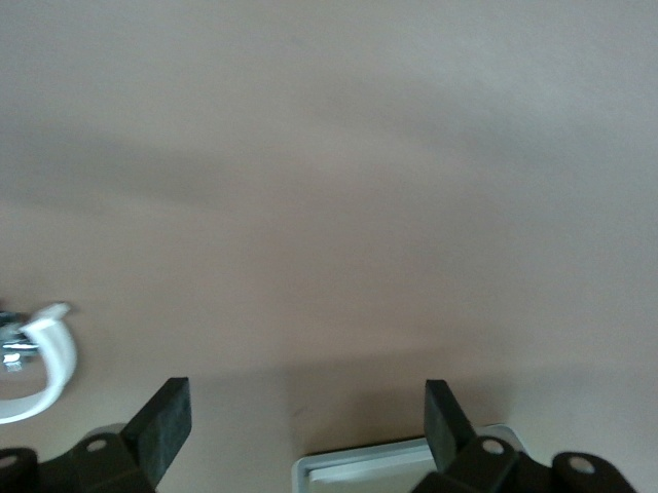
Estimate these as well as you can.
Which is at less depth: the spot at pixel (432, 34) or the spot at pixel (385, 344)?
the spot at pixel (432, 34)
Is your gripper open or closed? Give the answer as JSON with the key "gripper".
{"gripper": "open"}
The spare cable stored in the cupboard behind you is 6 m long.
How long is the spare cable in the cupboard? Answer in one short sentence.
The spare cable is 6 m long.
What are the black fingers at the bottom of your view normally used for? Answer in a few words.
Grasping and holding objects
Between the spot at (390, 456) and the spot at pixel (117, 439), how far is it in metres?
0.455 m
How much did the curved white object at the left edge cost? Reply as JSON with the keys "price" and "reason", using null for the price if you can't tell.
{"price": null, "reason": "I can't tell what it cost from a photo."}
